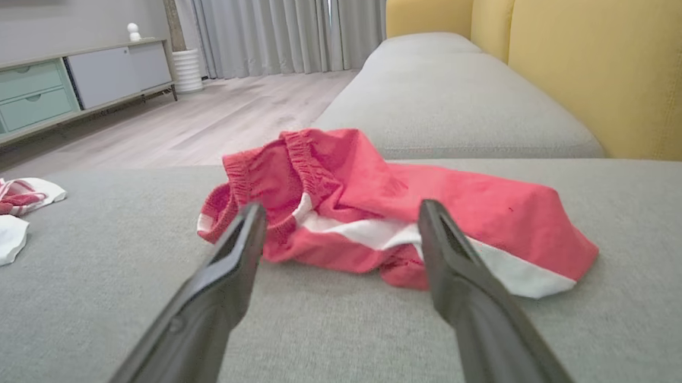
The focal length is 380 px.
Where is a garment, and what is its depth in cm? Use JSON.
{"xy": [341, 199], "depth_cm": 30.1}
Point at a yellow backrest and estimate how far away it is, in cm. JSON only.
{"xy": [665, 36], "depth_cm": 51.7}
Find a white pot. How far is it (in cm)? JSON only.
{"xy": [185, 58], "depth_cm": 327.4}
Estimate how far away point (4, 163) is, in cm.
198.3
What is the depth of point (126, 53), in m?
2.574
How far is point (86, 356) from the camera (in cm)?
24.4
